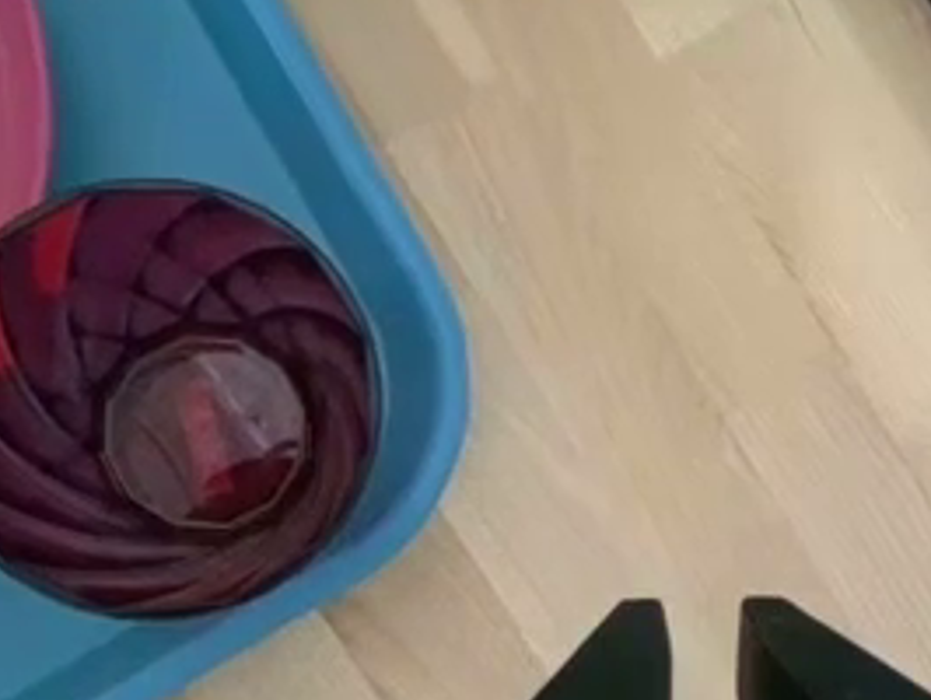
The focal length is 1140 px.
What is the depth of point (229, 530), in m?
0.329
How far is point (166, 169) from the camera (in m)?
0.337
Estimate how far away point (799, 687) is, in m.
0.083
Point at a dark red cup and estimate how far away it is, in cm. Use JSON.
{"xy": [152, 407], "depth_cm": 32.9}
